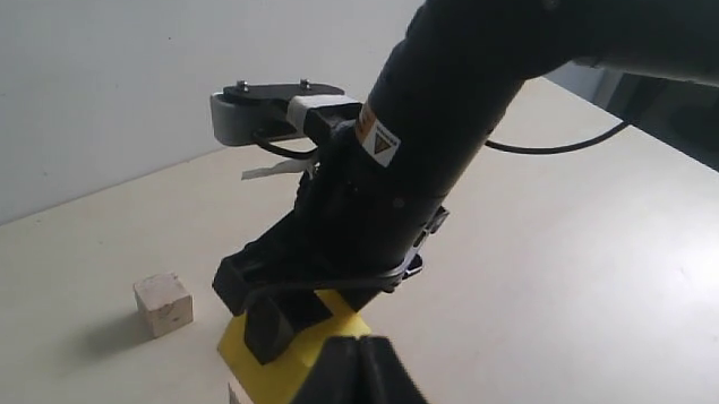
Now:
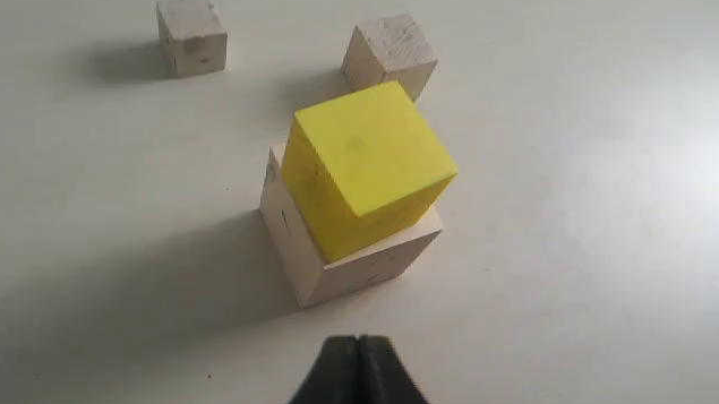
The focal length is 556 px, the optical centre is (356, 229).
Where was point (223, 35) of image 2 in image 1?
[188, 297]
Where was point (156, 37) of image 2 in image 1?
[136, 309]
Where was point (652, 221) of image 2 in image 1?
[569, 366]
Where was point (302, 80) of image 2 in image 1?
hidden
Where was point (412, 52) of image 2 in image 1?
hidden
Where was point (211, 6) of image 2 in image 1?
[176, 278]
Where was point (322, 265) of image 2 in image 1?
out of view
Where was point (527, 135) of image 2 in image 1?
[447, 316]
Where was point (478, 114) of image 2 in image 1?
[404, 309]
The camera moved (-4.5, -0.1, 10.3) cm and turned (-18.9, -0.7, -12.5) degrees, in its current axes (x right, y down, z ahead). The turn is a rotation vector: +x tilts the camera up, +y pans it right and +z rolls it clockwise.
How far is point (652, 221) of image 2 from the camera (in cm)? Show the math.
Match in image 1: (569, 366)
Lens distortion: small
Without the rotation = (569, 366) rotated by (18.9, 0.7, 12.5) degrees = (555, 223)
Disparity in x = 555 - 652 = -97 px
Pixels from centre = 555 - 356 = 199 px
Depth = (focal length * move right - pixels from centre * move ahead) / disparity = (556 * (-4.5) - 199 * 10.3) / (-97) = (-2502 - 2049.7) / (-97) = -4551.7 / (-97) = 46.9 cm
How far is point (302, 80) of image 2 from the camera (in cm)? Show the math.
Match in image 1: hidden, so can't triangulate
Estimated depth ≈ 45.2 cm
